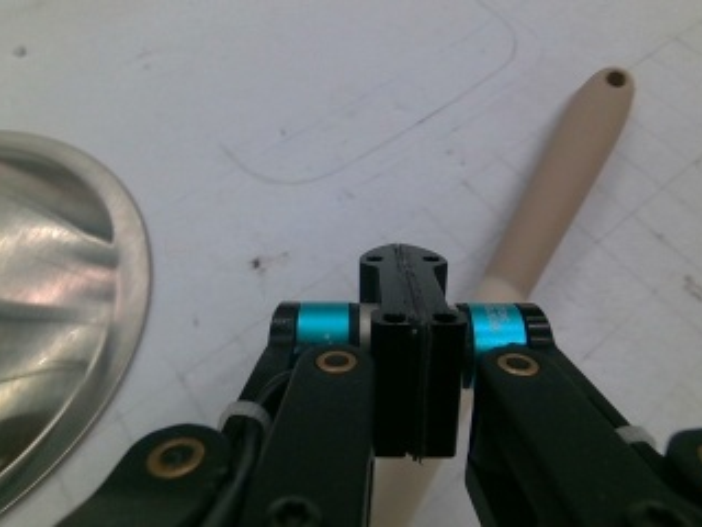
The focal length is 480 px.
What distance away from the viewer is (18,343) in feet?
0.46

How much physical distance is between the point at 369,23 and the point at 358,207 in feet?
0.34

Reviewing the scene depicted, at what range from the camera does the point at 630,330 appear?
14.9 cm

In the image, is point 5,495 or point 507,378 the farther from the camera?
point 5,495

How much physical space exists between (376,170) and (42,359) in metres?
0.12

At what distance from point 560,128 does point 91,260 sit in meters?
0.18

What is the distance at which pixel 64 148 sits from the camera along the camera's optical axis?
17.9cm

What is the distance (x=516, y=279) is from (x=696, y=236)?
2.86 inches

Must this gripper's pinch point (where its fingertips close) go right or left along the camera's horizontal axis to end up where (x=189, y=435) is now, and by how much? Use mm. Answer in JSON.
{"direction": "left", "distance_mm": 30}

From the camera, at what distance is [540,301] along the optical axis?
154 millimetres

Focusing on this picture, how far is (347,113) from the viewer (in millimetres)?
192

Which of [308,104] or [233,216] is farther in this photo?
[308,104]

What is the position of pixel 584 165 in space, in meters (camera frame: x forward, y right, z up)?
(0.173, 0.085, 0.036)

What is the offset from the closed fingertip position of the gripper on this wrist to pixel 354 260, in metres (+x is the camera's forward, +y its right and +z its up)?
(0.047, -0.009, 0.009)

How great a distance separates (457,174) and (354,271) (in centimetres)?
5.6

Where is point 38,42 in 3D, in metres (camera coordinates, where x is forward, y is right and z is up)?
(0.210, -0.139, 0.098)

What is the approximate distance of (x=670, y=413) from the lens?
0.14 m

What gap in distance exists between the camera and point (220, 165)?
17.9 centimetres

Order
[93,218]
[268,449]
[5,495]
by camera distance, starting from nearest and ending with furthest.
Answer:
[268,449]
[5,495]
[93,218]

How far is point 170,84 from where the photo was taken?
0.20 m

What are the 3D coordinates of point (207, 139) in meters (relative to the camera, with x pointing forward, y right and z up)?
(0.185, -0.056, 0.048)

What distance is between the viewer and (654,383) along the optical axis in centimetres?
14.2

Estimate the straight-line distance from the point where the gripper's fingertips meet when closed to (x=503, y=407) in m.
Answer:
0.06

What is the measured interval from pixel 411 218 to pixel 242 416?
0.12 metres

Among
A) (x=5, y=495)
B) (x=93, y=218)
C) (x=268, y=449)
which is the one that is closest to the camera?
(x=268, y=449)

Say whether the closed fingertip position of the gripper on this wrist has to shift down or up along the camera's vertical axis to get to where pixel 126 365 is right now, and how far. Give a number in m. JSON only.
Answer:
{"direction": "down", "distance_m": 0.023}
